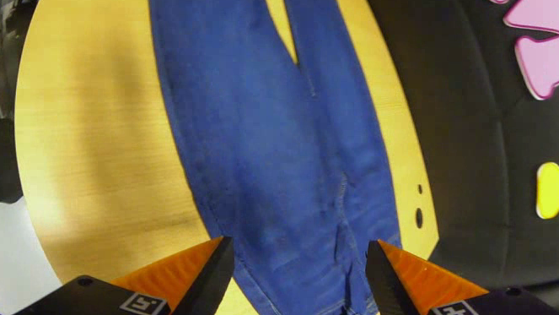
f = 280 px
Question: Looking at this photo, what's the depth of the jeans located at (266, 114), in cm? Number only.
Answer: 27.8

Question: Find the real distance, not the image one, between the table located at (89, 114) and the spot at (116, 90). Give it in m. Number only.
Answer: 0.031

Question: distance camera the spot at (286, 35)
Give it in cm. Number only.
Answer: 33.2

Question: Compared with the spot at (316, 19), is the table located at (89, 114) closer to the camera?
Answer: Yes.

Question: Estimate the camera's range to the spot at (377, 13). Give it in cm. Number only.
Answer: 61.5

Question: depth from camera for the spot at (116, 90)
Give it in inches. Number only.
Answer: 6.9

